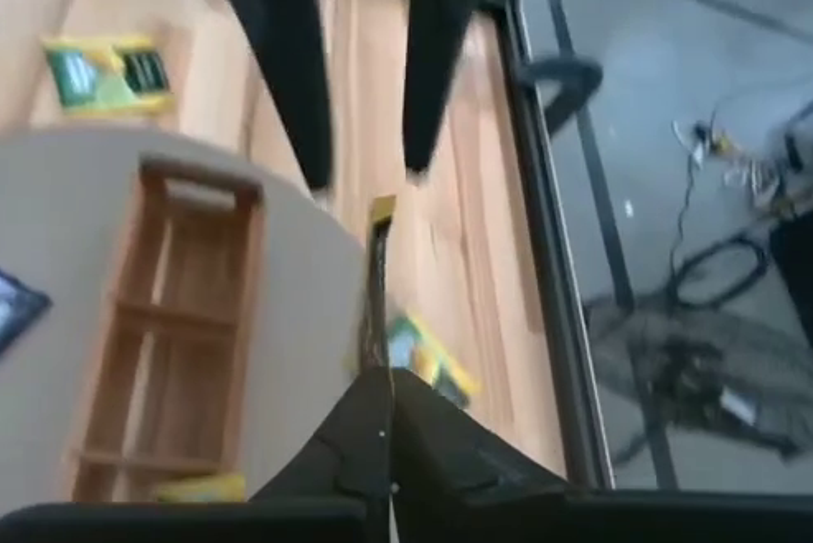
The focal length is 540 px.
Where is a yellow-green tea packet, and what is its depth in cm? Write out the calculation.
Position in the image: (111, 76)
Opposite edges: (52, 77), (164, 74)
Size in pixels = √((164 - 52)² + (77 - 74)²) = 112 px
True size ≈ 7.5 cm
Distance from the camera = focal length · true size / size in pixels = 540 · 7.5 / 112 = 36.2 cm
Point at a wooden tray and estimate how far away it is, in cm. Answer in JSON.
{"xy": [159, 429], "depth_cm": 29.5}
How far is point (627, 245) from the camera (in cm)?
175.2
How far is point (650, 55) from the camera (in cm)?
227.1
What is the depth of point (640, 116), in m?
2.071
